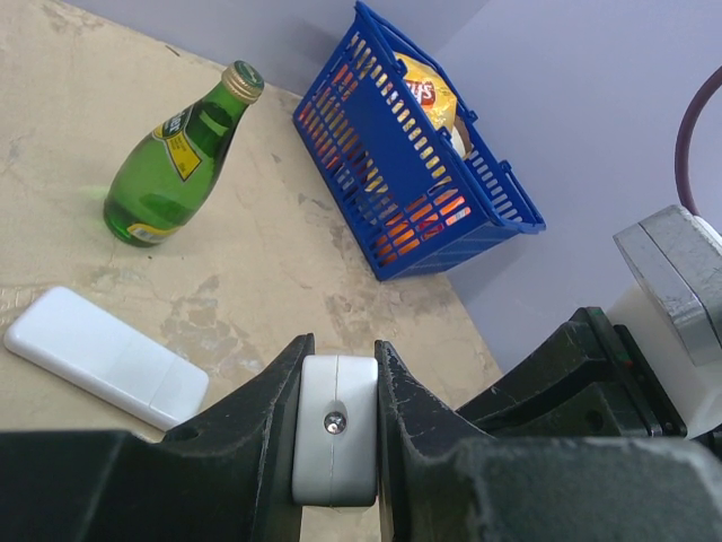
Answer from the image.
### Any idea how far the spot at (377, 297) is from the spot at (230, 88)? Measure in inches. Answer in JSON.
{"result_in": 15.3}

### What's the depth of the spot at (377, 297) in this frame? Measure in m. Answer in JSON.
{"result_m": 0.641}

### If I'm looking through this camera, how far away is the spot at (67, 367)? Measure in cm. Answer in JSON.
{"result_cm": 28.6}

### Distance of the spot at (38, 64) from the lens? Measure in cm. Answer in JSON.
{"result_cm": 41.8}

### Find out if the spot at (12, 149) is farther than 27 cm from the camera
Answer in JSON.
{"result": true}

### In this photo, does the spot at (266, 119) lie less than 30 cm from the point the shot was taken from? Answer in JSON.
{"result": false}

